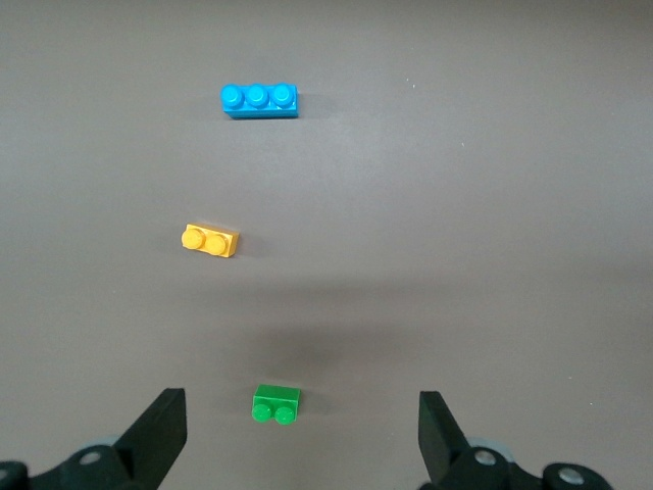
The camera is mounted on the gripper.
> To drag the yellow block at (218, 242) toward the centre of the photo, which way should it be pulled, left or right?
right
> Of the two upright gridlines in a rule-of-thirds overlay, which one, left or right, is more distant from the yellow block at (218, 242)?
right
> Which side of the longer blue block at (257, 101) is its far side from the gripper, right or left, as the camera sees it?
left
